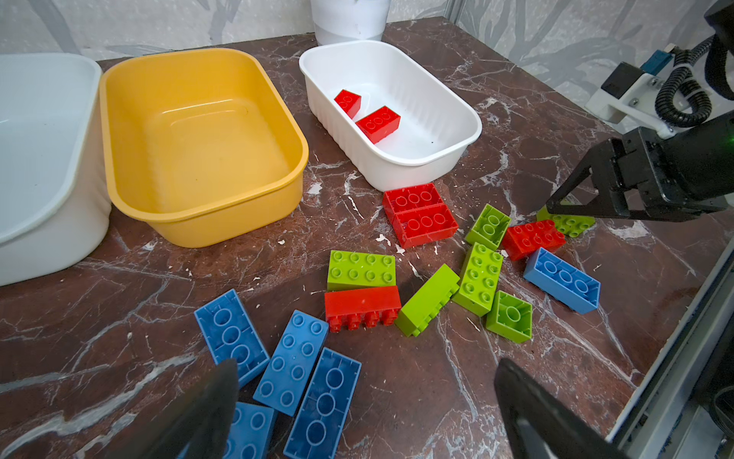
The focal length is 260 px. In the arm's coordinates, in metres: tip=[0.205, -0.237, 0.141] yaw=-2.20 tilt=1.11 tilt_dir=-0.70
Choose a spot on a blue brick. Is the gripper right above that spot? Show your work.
Blue brick: pixel (314, 437)
Where the gripper would land: (341, 404)
Gap right in the image ~ -0.018 m
Gap up in the image ~ -0.018 m
Image right, in the arm's axes = (cos(yaw), sin(yaw)) = (cos(-2.20), sin(-2.20)) = (-0.589, -0.808)
Image up, in the arm's axes = (-sin(yaw), cos(yaw)) = (0.808, -0.589)
Move = gap right * image right + gap up * image up = -0.018 * (-0.589, -0.808) + (-0.018) * (0.808, -0.589) = (-0.004, 0.025) m
Target = tip + move = (0.205, -0.237) + (-0.004, 0.025) = (0.201, -0.212) m
Distance to move = sqrt((-0.004)**2 + 0.025**2) = 0.025 m
Lined up (within 0.02 m)? 0.025 >= 0.02, so no
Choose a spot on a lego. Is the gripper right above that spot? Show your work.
Lego: pixel (559, 279)
Where the gripper would land: (341, 404)
Gap right in the image ~ 0.218 m
Gap up in the image ~ 0.101 m
Image right, in the arm's axes = (cos(yaw), sin(yaw)) = (cos(-2.20), sin(-2.20)) = (-0.589, -0.808)
Image up, in the arm's axes = (-sin(yaw), cos(yaw)) = (0.808, -0.589)
Move = gap right * image right + gap up * image up = 0.218 * (-0.589, -0.808) + 0.101 * (0.808, -0.589) = (-0.047, -0.236) m
Target = tip + move = (0.205, -0.237) + (-0.047, -0.236) = (0.158, -0.473) m
Distance to move = sqrt((-0.047)**2 + (-0.236)**2) = 0.241 m
Lined up (within 0.02 m)? 0.241 >= 0.02, so no
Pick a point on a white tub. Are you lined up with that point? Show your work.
White tub: pixel (371, 69)
Where the gripper would land: (341, 404)
Gap right in the image ~ 0.026 m
Gap up in the image ~ 0.435 m
Image right, in the arm's axes = (cos(yaw), sin(yaw)) = (cos(-2.20), sin(-2.20)) = (-0.589, -0.808)
Image up, in the arm's axes = (-sin(yaw), cos(yaw)) = (0.808, -0.589)
Move = gap right * image right + gap up * image up = 0.026 * (-0.589, -0.808) + 0.435 * (0.808, -0.589) = (0.336, -0.277) m
Target = tip + move = (0.205, -0.237) + (0.336, -0.277) = (0.541, -0.514) m
Distance to move = sqrt(0.336**2 + (-0.277)**2) = 0.435 m
Lined up (within 0.02 m)? 0.435 >= 0.02, so no
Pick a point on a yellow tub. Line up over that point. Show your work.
Yellow tub: pixel (207, 148)
Where the gripper would land: (341, 404)
Gap right in the image ~ -0.179 m
Gap up in the image ~ 0.252 m
Image right, in the arm's axes = (cos(yaw), sin(yaw)) = (cos(-2.20), sin(-2.20)) = (-0.589, -0.808)
Image up, in the arm's axes = (-sin(yaw), cos(yaw)) = (0.808, -0.589)
Move = gap right * image right + gap up * image up = -0.179 * (-0.589, -0.808) + 0.252 * (0.808, -0.589) = (0.309, -0.004) m
Target = tip + move = (0.205, -0.237) + (0.309, -0.004) = (0.514, -0.241) m
Distance to move = sqrt(0.309**2 + (-0.004)**2) = 0.309 m
Lined up before the move (within 0.02 m)? 0.309 >= 0.02, so no
